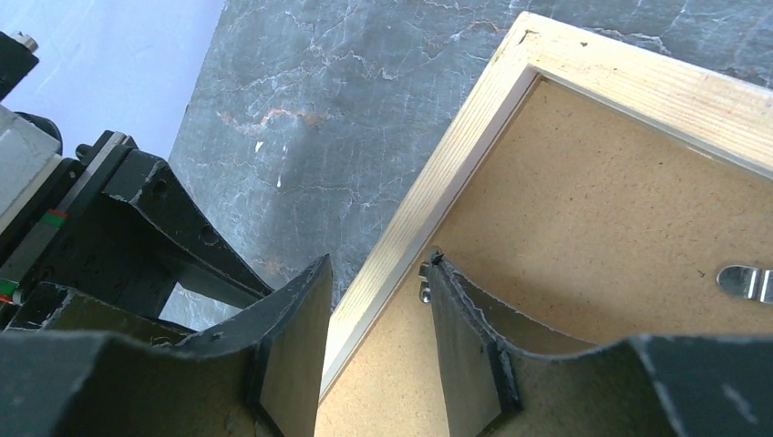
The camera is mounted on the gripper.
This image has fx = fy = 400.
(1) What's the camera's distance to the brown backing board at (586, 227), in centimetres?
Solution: 12.0 centimetres
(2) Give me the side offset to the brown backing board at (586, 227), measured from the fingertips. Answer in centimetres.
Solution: 6.3 centimetres to the right
